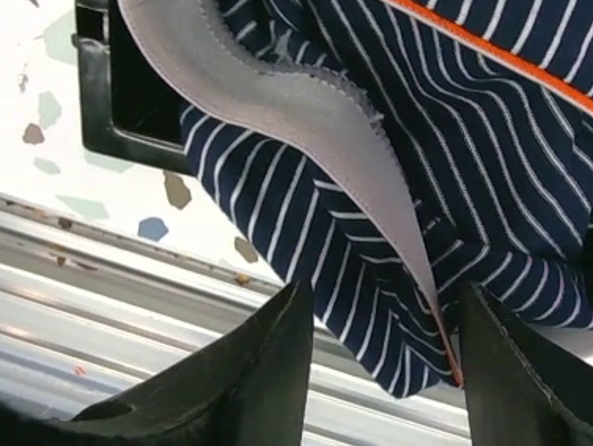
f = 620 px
Q: Say the depth of the striped navy brief @ [535, 41].
A: 11 cm
Q: I need the actual distance from the striped navy brief @ [535, 41] to point [214, 286], not the on-screen one.
A: 21 cm
Q: For this image, determine the depth of point [62, 141].
A: 27 cm
